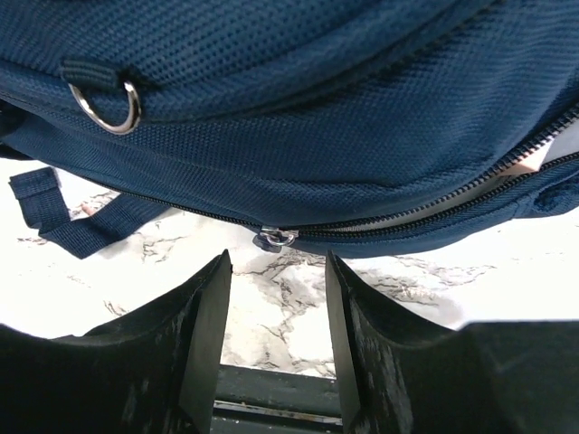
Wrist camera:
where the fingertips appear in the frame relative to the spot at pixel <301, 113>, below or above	Below.
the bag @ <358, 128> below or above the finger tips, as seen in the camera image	Above.
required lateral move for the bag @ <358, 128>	Right.
